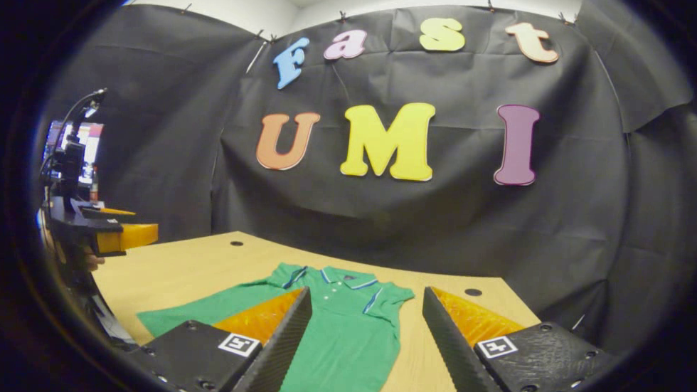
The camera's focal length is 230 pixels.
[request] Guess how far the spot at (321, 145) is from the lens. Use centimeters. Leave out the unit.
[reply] 90.9
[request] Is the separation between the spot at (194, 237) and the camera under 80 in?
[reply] Yes.
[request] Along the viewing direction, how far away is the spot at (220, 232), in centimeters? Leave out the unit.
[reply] 107.1
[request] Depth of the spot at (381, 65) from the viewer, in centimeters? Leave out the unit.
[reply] 80.8
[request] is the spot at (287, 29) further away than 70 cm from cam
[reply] Yes.
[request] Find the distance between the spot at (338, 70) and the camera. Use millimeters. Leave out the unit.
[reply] 912
